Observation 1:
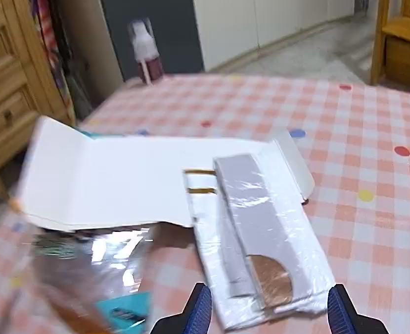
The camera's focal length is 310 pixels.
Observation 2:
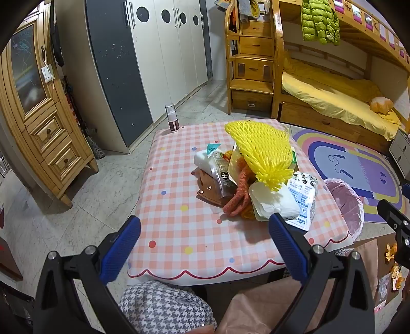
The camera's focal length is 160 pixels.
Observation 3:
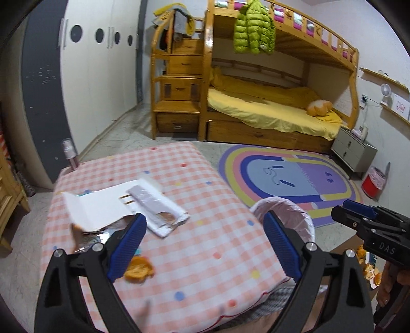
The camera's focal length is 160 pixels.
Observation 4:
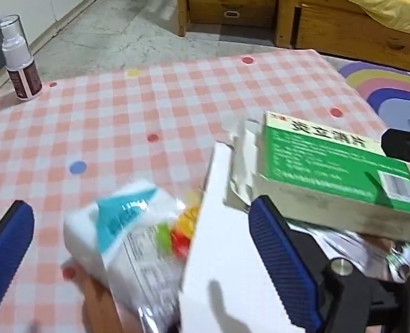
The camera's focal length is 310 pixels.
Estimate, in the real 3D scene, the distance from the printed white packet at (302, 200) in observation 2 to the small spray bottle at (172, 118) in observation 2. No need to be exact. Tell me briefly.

That's roughly 44 centimeters.

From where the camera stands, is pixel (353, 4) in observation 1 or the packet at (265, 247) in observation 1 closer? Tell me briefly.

The packet at (265, 247) in observation 1, by the look of it.

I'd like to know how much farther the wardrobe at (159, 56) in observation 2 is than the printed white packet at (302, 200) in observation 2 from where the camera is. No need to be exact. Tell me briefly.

by 87 centimeters

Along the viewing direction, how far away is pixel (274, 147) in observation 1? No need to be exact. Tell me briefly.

24 centimeters.

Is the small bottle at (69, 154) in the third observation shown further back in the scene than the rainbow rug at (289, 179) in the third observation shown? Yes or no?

no

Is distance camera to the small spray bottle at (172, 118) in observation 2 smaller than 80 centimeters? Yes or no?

yes

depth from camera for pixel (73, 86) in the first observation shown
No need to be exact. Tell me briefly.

That's 130 centimeters.

